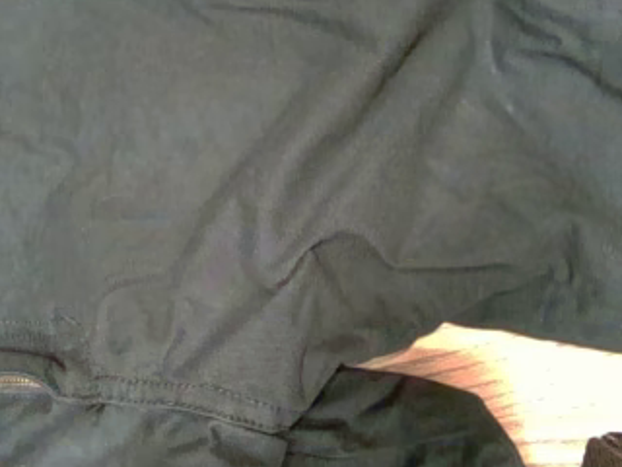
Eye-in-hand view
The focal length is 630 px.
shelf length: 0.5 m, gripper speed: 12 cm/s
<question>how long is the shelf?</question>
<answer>0.5 m</answer>
<question>Looking at this photo, what's the depth of the point at column 591, row 111? In mm, please. Number only.</question>
<answer>278</answer>
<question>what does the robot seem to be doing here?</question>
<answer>It seems to be handling or folding a piece of clothing.</answer>
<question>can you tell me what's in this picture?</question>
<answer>It's a close-up of a wrinkled dark garment with stitched seams and a bit of a zipper at the lower left, with a patch of light wood-look surface showing at the lower right.</answer>
<question>Depth to the point at column 560, row 111, please. In mm, please. Number only.</question>
<answer>280</answer>
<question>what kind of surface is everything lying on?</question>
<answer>It's lying on a light brown surface that looks like wood grain.</answer>
